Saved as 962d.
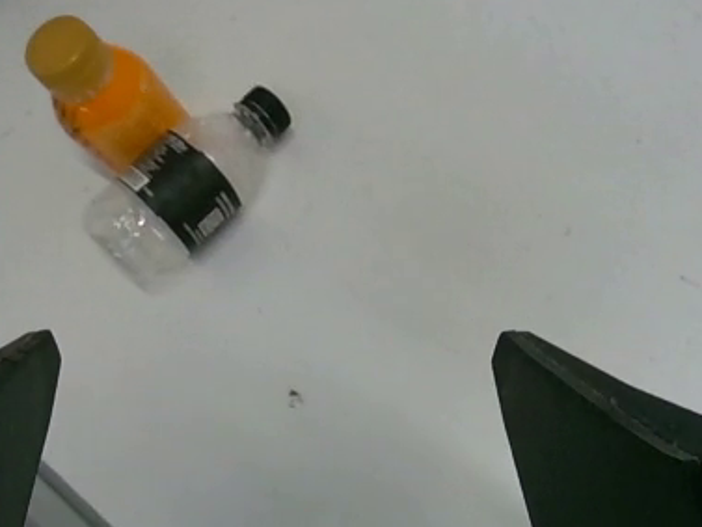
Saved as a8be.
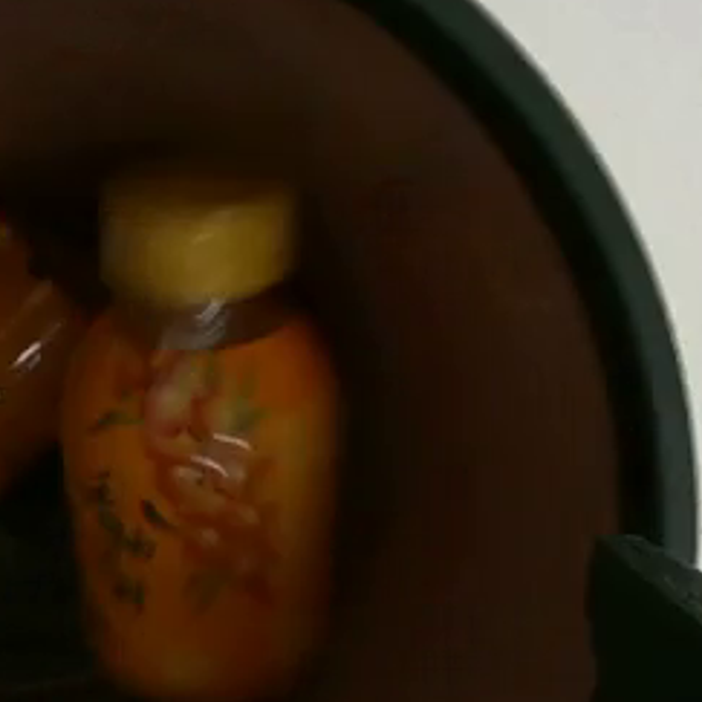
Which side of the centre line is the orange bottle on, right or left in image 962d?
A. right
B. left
B. left
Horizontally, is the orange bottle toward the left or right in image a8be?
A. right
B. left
B. left
